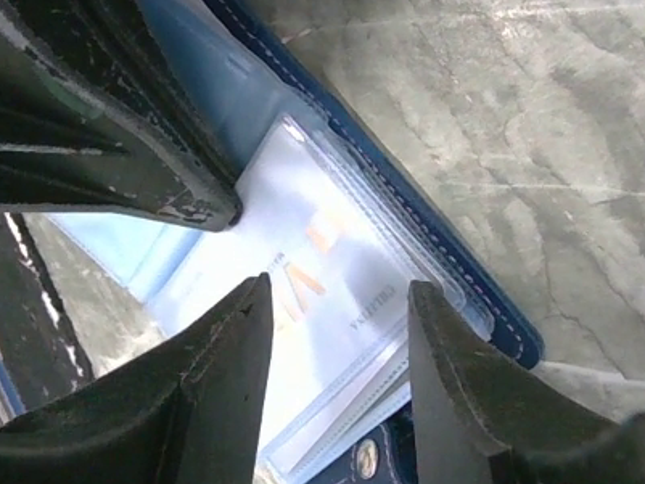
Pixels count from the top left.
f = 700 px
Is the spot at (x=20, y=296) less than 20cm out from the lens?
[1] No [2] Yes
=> [1] No
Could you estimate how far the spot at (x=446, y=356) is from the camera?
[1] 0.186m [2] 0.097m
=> [2] 0.097m
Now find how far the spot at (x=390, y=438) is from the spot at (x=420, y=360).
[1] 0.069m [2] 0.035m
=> [1] 0.069m
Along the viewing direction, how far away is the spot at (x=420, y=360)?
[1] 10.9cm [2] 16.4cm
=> [1] 10.9cm
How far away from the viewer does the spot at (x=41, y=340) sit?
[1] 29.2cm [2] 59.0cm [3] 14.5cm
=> [1] 29.2cm
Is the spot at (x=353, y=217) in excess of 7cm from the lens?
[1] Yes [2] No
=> [1] Yes
